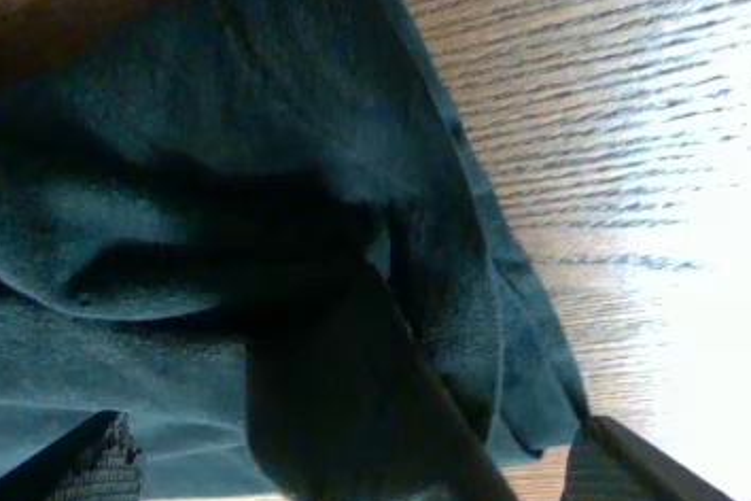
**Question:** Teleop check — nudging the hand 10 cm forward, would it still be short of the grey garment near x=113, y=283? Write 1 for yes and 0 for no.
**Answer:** 0

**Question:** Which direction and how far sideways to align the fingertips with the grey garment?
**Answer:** 5.0 cm to the left

